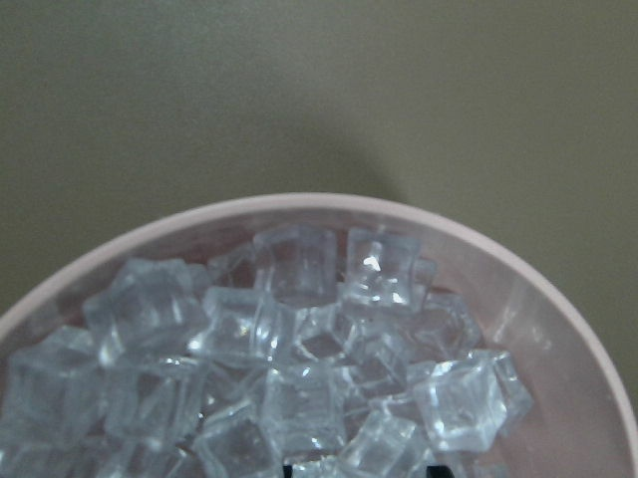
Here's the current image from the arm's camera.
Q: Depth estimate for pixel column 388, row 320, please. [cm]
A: Its depth is about 15.2 cm.
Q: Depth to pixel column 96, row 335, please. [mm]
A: About 120 mm.
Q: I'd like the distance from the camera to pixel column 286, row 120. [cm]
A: About 20.3 cm from the camera.
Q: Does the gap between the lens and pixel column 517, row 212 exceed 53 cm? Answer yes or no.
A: No
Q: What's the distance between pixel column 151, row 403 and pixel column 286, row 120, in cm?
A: I get 12.6 cm.
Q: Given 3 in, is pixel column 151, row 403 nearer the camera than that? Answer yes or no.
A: No
